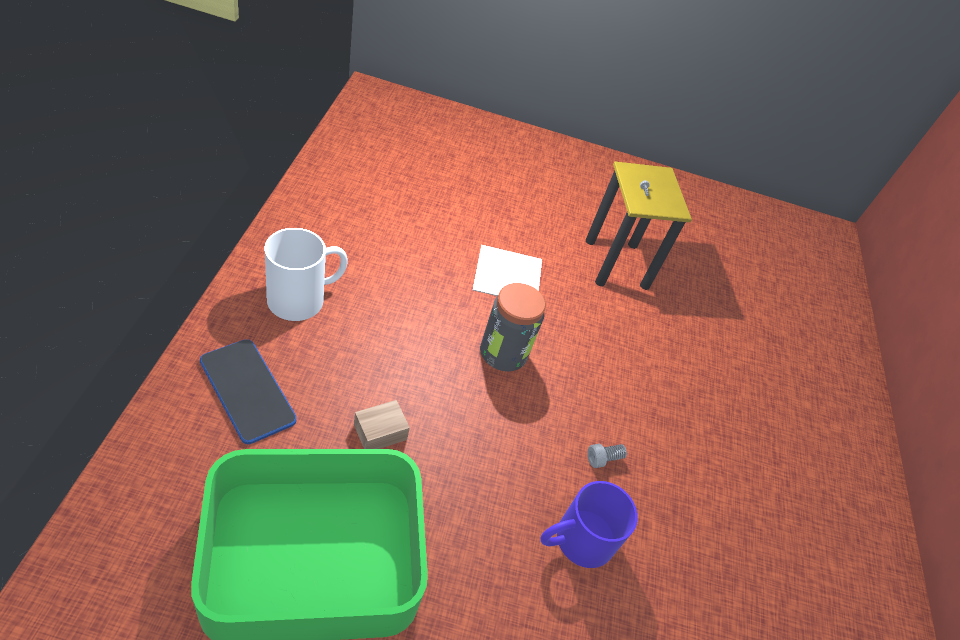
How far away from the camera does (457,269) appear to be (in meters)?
1.175

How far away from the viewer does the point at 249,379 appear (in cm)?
96.0

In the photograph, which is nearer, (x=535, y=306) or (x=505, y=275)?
(x=535, y=306)

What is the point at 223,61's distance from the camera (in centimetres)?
293.2

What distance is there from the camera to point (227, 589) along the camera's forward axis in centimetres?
79.3

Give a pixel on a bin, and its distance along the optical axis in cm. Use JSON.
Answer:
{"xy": [310, 545], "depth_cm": 84.1}

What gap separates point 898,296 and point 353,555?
99.6cm

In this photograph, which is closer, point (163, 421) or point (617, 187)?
point (163, 421)

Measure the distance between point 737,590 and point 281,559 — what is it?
558 mm

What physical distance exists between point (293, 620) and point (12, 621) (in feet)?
0.948

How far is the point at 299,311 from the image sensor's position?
1.032 meters

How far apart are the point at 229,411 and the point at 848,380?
95.4 centimetres

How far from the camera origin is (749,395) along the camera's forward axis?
1.122m

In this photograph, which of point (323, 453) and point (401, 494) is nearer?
point (323, 453)

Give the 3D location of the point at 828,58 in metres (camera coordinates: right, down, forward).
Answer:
(0.600, -0.450, 1.253)

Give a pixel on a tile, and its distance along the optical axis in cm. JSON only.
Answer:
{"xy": [505, 270], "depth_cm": 119.1}

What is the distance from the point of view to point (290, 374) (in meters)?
0.987

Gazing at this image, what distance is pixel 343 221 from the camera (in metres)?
1.195

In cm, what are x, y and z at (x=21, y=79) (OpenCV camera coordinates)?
(-165.4, -86.8, 262.8)
